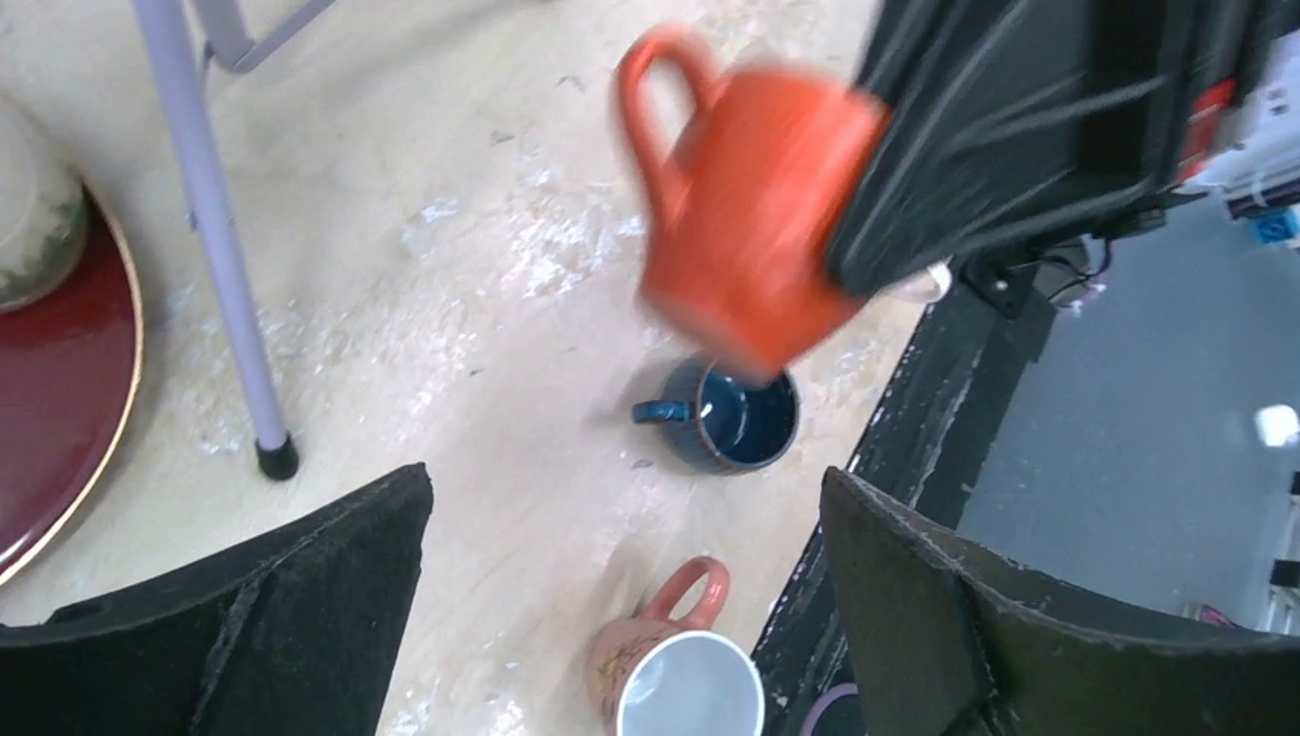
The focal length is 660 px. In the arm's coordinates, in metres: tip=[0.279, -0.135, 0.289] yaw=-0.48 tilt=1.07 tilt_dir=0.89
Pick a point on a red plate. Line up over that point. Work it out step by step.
Red plate: pixel (74, 336)
Going straight down, the gripper lands at: (486, 492)
Offset right in the image ≈ -0.211 m
Offset up in the image ≈ 0.075 m
Image right, in the arm's axes = (cos(yaw), sin(yaw)) = (cos(-0.48), sin(-0.48)) = (0.887, -0.462)
Image up, in the arm's axes = (-sin(yaw), cos(yaw)) = (0.462, 0.887)
Move = offset right × image right + offset up × image up = -0.211 × (0.887, -0.462) + 0.075 × (0.462, 0.887) = (-0.153, 0.164) m
New position = tip + move = (0.279, -0.135) + (-0.153, 0.164) = (0.126, 0.029) m
Length of the move = √((-0.153)² + 0.164²) = 0.224 m
Already lined up (within 0.02 m)? 0.224 ≥ 0.02, so no
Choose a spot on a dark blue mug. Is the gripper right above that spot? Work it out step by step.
Dark blue mug: pixel (728, 420)
Going straight down, the gripper lands at: (486, 492)
Offset right in the image ≈ 0.162 m
Offset up in the image ≈ 0.051 m
Image right, in the arm's axes = (cos(yaw), sin(yaw)) = (cos(-0.48), sin(-0.48)) = (0.887, -0.462)
Image up, in the arm's axes = (-sin(yaw), cos(yaw)) = (0.462, 0.887)
Move = offset right × image right + offset up × image up = 0.162 × (0.887, -0.462) + 0.051 × (0.462, 0.887) = (0.167, -0.030) m
New position = tip + move = (0.279, -0.135) + (0.167, -0.030) = (0.446, -0.165) m
Length of the move = √(0.167² + (-0.030)²) = 0.170 m
Lined up (within 0.02 m)? 0.170 ≥ 0.02, so no
